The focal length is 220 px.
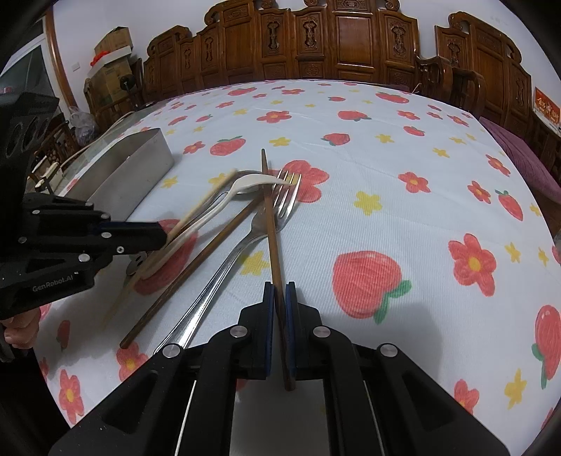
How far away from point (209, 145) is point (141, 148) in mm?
105

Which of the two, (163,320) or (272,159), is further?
(272,159)

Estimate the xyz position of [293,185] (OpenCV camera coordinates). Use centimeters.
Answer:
(1.3, -4.6, 19.2)

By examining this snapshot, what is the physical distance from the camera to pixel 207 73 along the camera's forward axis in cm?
113.2

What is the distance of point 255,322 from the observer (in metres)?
0.09

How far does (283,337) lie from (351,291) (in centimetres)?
5.0

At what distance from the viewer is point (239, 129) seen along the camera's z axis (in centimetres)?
29.7

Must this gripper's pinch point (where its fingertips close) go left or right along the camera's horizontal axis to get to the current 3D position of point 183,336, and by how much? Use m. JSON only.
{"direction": "left", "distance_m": 0.063}

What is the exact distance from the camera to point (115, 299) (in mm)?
141

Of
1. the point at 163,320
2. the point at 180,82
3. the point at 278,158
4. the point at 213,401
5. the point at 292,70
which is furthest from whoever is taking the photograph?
the point at 180,82

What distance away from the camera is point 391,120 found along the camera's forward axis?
274mm

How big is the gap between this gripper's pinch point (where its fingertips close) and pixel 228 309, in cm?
3.5

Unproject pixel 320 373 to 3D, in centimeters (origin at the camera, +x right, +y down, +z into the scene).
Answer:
(1.5, 5.0, 6.7)

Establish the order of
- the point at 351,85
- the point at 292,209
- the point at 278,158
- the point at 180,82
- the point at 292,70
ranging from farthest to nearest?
the point at 180,82 → the point at 292,70 → the point at 351,85 → the point at 278,158 → the point at 292,209

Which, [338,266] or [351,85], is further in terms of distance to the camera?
[351,85]

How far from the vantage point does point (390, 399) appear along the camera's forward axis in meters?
0.04

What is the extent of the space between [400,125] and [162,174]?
13.82 inches

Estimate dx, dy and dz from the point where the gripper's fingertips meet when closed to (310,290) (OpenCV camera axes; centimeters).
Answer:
(1.8, -0.3, 0.1)

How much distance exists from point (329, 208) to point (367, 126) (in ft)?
0.61

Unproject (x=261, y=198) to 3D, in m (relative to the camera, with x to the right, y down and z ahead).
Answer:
(-0.016, -0.034, 0.187)

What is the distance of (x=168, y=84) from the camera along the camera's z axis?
127.0cm

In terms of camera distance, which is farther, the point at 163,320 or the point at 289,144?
the point at 289,144

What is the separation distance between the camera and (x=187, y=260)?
0.16 meters

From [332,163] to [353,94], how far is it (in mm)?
299

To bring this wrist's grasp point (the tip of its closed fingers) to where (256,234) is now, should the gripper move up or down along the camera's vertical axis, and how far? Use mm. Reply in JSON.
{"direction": "up", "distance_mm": 38}

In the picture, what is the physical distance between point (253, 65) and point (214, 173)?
4.126ft

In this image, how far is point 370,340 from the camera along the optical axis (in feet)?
0.34
